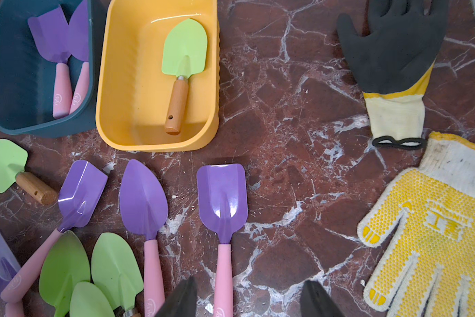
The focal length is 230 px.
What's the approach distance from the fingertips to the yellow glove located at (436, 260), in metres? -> 0.137m
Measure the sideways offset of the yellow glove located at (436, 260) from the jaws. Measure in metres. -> right by 0.227m
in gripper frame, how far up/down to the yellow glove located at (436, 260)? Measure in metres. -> down by 0.140m
